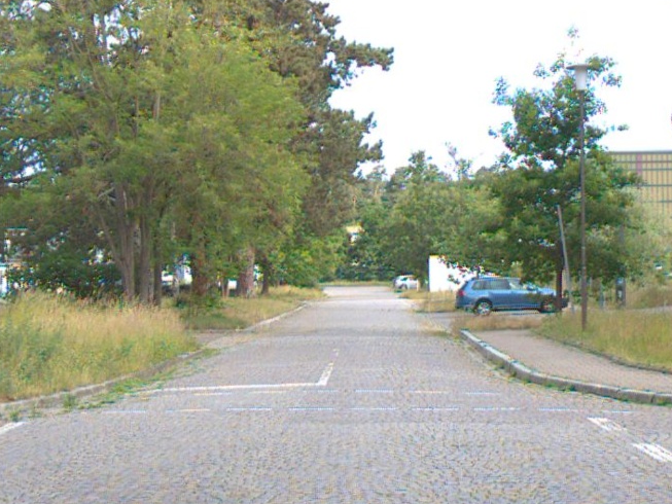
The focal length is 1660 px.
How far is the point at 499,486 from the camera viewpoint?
38.3 feet

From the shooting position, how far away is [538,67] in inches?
1849

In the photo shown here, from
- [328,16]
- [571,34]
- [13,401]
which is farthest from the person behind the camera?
[328,16]

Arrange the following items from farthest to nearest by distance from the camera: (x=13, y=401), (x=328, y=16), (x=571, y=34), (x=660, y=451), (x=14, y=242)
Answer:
(x=328, y=16) → (x=14, y=242) → (x=571, y=34) → (x=13, y=401) → (x=660, y=451)

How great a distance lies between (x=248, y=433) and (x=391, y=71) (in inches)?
1856

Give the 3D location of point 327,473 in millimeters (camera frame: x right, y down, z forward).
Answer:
(-63, 1588, 12465)

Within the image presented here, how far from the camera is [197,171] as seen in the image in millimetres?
48873

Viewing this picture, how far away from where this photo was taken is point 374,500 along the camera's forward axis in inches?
434

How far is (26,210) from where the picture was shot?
5851 cm

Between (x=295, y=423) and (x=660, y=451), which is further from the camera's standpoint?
(x=295, y=423)

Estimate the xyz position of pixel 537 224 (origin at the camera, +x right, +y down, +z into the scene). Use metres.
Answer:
(5.33, -0.68, 43.91)

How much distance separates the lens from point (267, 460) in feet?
43.9

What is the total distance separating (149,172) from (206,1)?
10176 millimetres

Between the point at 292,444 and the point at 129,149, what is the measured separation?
32.9 metres

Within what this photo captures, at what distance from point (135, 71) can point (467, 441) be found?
36.3 m

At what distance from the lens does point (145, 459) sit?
13.7m

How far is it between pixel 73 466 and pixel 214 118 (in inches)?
1329

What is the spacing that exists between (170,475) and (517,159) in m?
35.4

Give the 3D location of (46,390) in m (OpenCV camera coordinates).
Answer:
(-3.58, 1.63, 20.54)

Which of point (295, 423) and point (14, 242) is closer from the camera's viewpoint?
point (295, 423)

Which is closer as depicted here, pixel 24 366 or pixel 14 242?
pixel 24 366

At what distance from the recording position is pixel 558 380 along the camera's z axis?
79.3 ft

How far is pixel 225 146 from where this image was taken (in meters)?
46.4
